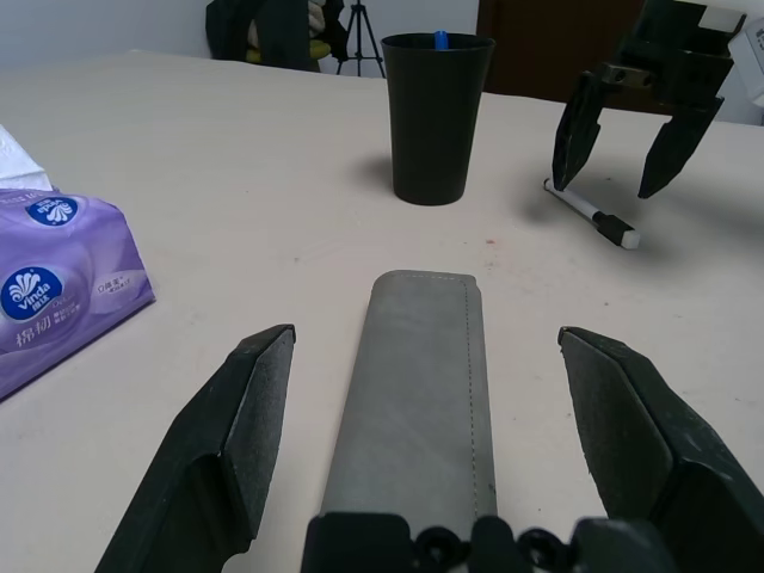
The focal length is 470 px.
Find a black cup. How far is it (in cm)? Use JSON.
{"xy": [433, 84], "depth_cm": 31.2}
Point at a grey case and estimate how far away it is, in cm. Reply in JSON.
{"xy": [414, 450], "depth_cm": 16.2}
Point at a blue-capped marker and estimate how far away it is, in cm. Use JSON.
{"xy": [442, 38], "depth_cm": 35.4}
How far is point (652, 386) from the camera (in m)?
0.087
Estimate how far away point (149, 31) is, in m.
1.446
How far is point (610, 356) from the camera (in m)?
0.096
